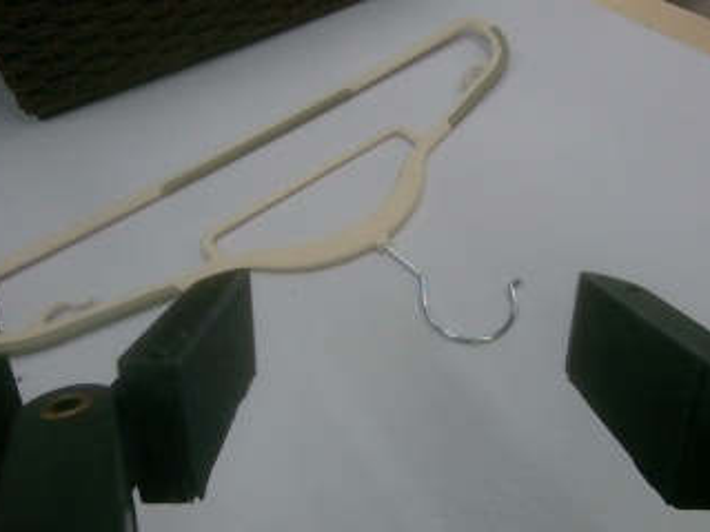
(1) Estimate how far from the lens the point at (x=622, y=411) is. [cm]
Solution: 8.2cm
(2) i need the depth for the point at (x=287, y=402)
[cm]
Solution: 21.9cm
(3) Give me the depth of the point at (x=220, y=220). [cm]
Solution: 28.6cm
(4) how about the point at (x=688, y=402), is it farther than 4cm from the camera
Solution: yes
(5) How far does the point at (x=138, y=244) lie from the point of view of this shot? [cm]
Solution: 27.8cm
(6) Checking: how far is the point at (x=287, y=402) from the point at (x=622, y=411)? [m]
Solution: 0.161m
